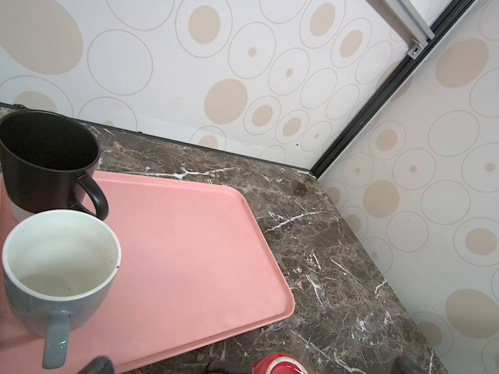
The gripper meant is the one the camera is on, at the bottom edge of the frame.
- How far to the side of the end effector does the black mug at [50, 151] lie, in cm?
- 23.4 centimeters left
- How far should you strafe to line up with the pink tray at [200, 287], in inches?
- 2.8 inches left
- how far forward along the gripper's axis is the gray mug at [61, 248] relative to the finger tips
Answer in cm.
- 15.9 centimeters
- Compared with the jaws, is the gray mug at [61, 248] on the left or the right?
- Left
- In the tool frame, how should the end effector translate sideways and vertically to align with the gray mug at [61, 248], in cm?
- 18.1 centimeters left and 5.6 centimeters down
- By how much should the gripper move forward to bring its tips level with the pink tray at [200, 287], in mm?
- 246 millimeters
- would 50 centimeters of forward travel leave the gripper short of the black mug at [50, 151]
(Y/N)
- N
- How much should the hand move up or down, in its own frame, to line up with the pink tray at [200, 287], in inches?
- 6.9 inches down
